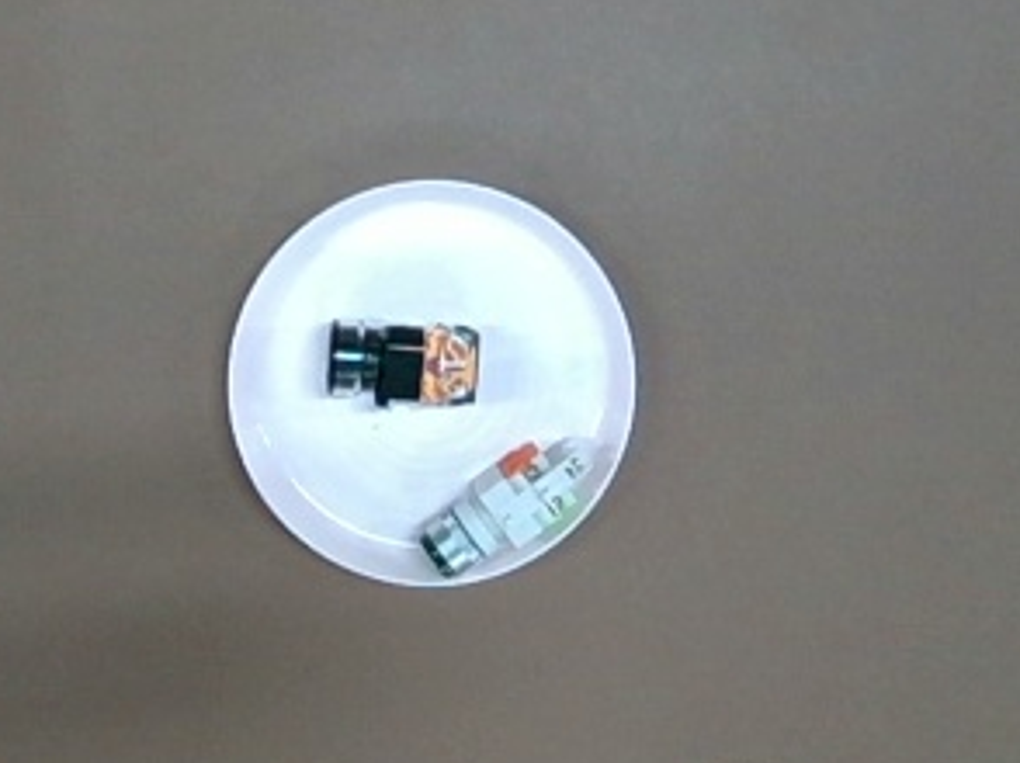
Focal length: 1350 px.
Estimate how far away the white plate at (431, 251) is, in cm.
61.6
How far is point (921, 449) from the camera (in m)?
0.633
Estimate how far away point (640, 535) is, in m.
0.631
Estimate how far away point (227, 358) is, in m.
0.622
